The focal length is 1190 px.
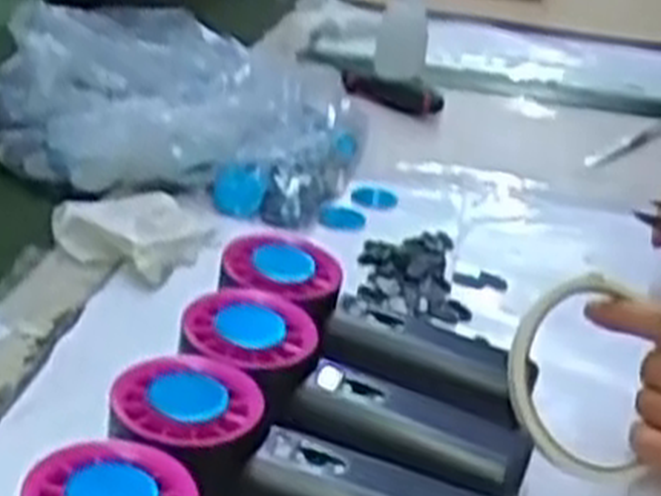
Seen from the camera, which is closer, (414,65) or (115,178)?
(115,178)

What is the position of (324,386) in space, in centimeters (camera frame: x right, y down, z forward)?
(-0.2, 5.8, 50.3)

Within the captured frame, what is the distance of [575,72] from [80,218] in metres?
0.58

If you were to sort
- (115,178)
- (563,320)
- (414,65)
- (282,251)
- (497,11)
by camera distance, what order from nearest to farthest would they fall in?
1. (282,251)
2. (563,320)
3. (115,178)
4. (414,65)
5. (497,11)

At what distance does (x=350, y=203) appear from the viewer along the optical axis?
74.4cm

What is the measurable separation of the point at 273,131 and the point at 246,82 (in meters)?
0.04

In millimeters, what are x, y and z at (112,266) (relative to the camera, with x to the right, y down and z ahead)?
(-118, 10, 658)

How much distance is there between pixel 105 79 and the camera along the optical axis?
2.480 feet

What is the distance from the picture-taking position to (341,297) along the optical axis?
1.842 ft

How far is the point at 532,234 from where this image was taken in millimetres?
733

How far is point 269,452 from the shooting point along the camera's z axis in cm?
45.9

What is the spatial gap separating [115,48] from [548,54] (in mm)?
513

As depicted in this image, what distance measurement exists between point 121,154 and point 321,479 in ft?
1.11

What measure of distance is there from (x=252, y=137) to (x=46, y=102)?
5.07 inches

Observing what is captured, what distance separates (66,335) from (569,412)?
0.807 ft

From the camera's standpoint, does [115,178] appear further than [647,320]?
Yes

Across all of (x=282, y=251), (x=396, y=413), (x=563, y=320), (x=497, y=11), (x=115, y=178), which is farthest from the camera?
(x=497, y=11)

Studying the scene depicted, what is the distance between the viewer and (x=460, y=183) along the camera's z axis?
0.76 metres

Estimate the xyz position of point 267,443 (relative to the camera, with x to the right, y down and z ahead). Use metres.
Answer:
(-0.024, 0.075, 0.460)

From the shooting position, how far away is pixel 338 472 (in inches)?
17.87

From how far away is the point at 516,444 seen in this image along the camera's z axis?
0.49 m

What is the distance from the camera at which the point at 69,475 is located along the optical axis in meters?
0.41
